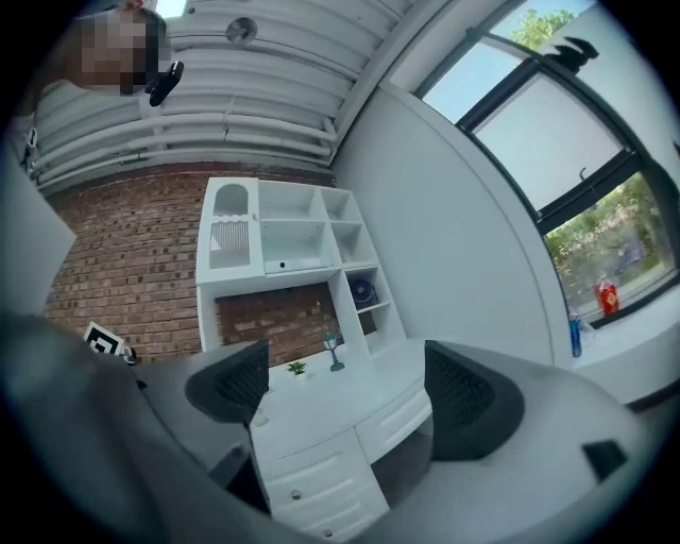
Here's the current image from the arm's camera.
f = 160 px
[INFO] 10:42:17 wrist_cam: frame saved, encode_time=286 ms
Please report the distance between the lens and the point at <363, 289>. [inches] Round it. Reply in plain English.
Its depth is about 38 inches.
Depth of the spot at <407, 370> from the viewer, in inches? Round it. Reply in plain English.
Somewhere near 20 inches.
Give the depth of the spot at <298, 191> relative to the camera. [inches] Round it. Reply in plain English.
42 inches or so.
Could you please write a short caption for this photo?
A fisheye view from a gripper shows a white desk with a hutch in a bright room with a large window.
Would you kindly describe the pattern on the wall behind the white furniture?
The wall has a pattern of reddish-brown bricks laid in rows with lighter mortar lines.
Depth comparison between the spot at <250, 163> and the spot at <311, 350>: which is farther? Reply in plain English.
I think the spot at <250, 163>.
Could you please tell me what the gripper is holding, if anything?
The gripper isn't holding anything; its two dark jaws are open and apart.
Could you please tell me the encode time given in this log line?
The log line gives an encode time of 286 ms.
